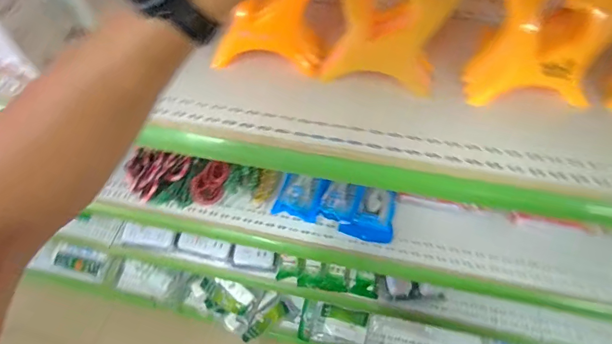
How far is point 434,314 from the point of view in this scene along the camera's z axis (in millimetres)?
951

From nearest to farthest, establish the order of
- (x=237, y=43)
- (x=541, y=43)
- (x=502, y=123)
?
1. (x=541, y=43)
2. (x=237, y=43)
3. (x=502, y=123)

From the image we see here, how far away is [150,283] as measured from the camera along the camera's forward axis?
4.546 feet

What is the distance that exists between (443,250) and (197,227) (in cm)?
50.5

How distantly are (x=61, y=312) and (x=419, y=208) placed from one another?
1.65 metres

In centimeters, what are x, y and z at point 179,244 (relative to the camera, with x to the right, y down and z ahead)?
(-35.8, 20.6, 104.4)

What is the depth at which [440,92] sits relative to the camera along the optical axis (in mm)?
621

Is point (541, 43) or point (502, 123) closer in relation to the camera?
point (541, 43)

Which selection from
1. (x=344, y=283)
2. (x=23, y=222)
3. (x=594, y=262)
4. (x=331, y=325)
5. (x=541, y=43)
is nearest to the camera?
(x=23, y=222)

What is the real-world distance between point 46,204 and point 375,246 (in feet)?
1.90

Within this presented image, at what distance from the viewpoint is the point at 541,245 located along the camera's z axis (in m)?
0.71

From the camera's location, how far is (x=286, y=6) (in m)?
0.52

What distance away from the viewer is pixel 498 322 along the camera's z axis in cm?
94.2

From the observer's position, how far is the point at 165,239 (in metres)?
1.06

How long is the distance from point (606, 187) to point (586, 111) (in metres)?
0.16

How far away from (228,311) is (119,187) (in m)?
0.67

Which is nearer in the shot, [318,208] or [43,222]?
[43,222]

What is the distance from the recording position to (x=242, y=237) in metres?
0.77

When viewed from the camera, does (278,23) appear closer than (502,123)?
Yes

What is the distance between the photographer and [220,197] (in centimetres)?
78.6

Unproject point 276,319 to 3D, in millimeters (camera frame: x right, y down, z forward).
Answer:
(-102, 518, 1301)

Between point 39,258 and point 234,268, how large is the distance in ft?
3.00

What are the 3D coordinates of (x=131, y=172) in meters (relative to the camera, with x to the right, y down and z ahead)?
(-0.381, 0.001, 0.806)
